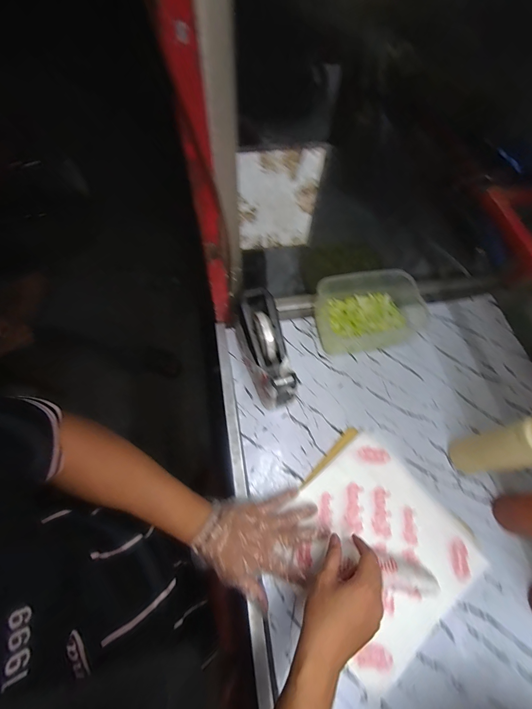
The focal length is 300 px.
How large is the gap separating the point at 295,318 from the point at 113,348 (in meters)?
1.158

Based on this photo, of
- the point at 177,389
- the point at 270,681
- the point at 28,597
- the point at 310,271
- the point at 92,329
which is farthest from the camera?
the point at 177,389

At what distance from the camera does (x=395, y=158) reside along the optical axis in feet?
2.467

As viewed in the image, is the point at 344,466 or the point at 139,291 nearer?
the point at 344,466

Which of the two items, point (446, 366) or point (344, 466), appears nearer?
point (344, 466)

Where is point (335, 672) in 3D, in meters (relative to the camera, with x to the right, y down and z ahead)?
(0.076, 0.346, 0.331)

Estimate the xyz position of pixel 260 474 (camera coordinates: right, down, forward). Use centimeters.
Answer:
(-1.0, 20.1, 50.9)

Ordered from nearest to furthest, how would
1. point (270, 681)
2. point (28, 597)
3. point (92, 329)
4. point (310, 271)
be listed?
point (28, 597) → point (270, 681) → point (310, 271) → point (92, 329)

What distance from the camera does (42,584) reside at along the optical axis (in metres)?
0.322

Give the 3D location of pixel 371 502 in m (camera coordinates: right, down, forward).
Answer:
(0.172, 0.242, 0.499)

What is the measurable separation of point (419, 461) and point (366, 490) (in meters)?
0.111

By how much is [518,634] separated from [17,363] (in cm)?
162.0

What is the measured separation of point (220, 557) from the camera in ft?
1.345

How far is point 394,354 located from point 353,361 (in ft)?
0.271

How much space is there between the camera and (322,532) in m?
0.452

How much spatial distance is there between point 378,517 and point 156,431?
1261mm

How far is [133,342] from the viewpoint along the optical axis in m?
1.534

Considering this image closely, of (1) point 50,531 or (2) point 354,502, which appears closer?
(1) point 50,531

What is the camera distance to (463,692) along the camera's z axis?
1.321 feet

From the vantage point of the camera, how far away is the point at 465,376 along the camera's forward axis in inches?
23.49

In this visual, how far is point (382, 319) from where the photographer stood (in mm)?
625

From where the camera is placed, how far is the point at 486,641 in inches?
16.76

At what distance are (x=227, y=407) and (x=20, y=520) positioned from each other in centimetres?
31.2
